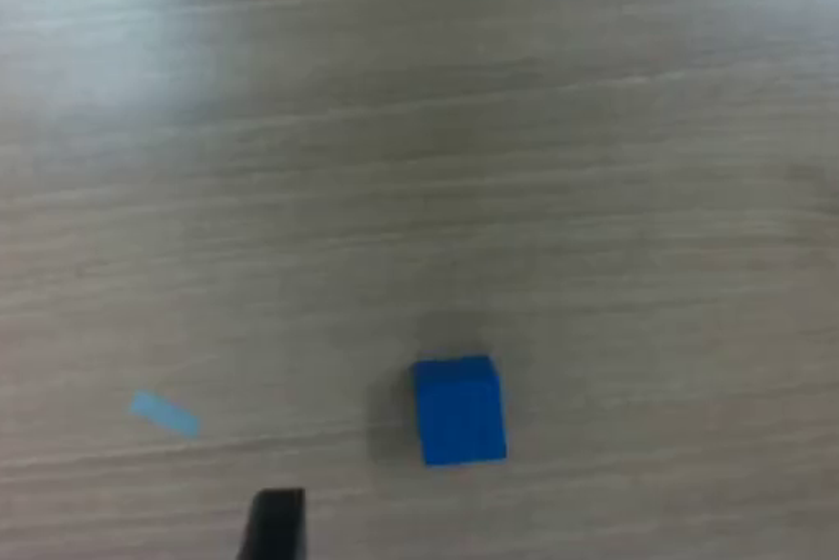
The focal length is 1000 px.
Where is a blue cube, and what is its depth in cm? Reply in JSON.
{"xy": [458, 391], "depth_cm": 30.1}
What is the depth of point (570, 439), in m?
0.33
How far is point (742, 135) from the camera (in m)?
0.32
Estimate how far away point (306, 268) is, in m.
0.32
